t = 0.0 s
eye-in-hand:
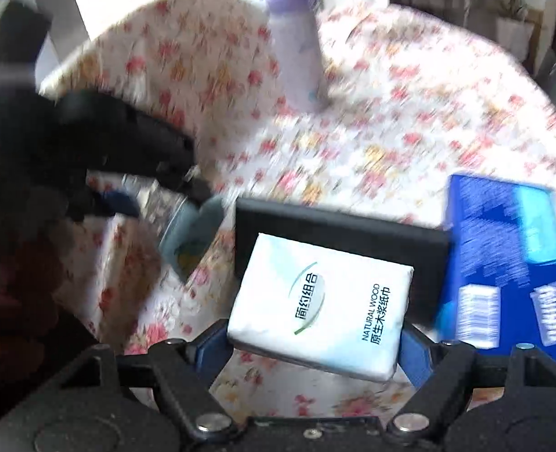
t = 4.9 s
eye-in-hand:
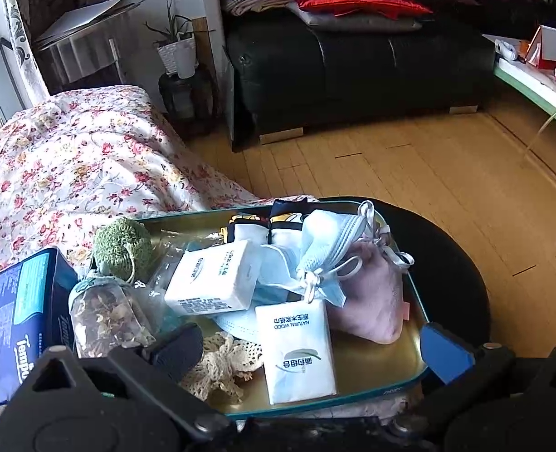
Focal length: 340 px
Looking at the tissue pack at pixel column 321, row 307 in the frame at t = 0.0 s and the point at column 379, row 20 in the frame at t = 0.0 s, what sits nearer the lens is the tissue pack at pixel column 321, row 307 in the frame at t = 0.0 s.
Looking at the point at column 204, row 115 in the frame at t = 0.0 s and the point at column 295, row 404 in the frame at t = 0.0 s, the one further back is the point at column 204, row 115 in the frame at t = 0.0 s.
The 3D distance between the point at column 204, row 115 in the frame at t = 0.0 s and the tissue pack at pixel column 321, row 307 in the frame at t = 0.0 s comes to 34.4 centimetres.
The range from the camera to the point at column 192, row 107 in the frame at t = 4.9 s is 117.1 centimetres.
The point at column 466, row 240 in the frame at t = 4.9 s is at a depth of 77.5 centimetres.
